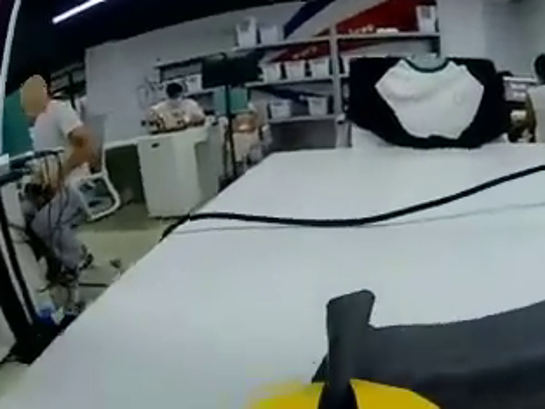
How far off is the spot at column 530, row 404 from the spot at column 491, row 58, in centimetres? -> 540.0 centimetres.
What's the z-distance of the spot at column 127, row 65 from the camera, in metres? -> 5.680 metres.
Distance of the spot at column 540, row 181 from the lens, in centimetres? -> 43.4 centimetres.
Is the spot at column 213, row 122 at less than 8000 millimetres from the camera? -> Yes.
